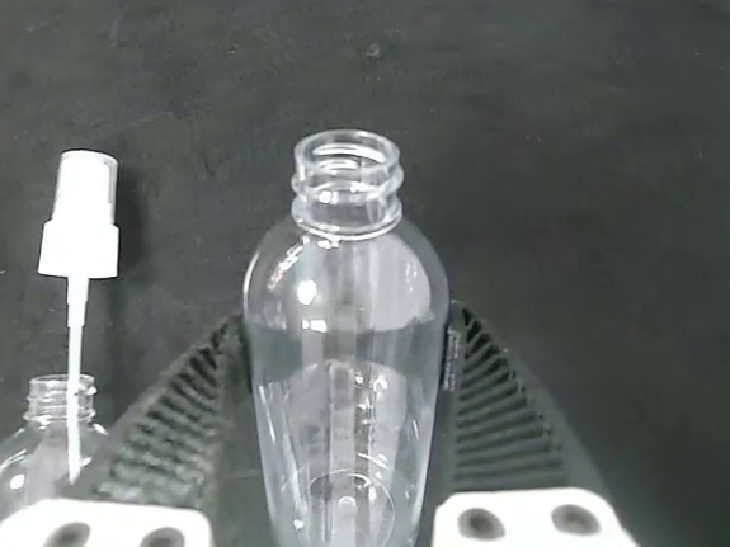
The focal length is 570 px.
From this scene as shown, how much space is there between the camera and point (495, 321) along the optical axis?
0.20 meters

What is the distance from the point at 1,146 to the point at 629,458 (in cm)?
24.6

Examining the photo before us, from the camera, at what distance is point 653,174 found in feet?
0.65

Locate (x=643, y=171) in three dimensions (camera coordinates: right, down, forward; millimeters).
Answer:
(95, -35, 197)

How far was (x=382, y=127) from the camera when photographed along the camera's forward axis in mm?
202

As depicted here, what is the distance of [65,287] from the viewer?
8.08 inches

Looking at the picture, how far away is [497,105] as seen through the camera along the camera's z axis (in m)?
0.20

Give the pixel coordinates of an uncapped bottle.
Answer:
(345, 263)

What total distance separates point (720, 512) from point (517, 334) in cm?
8.8

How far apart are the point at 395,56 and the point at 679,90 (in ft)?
0.32

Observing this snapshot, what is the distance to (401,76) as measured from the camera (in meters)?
0.20

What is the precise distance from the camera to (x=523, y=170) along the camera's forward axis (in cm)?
19.9

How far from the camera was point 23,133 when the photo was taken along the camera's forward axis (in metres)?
0.21

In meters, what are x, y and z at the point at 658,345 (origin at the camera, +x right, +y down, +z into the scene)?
(0.098, 0.024, 0.196)

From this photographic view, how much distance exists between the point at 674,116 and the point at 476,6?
78 millimetres
